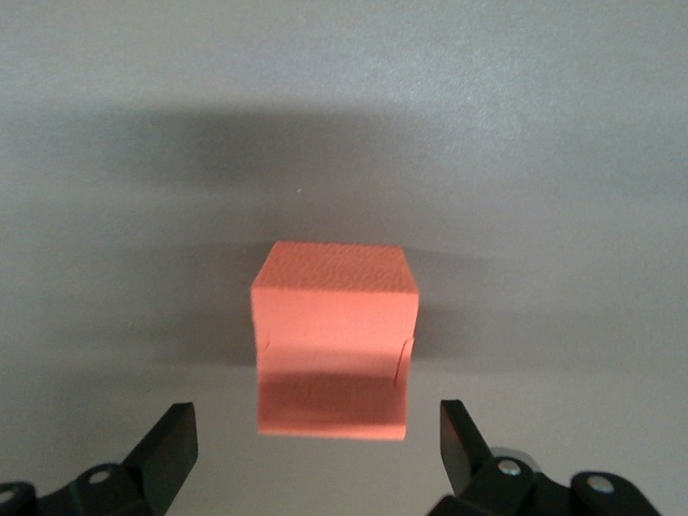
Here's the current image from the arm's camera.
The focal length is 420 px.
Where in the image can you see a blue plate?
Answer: Not in this picture
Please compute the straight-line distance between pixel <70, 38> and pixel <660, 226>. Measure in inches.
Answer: 11.0
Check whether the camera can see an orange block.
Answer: Yep
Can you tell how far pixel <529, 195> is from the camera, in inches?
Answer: 7.6
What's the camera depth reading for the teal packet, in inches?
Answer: Teal packet not visible
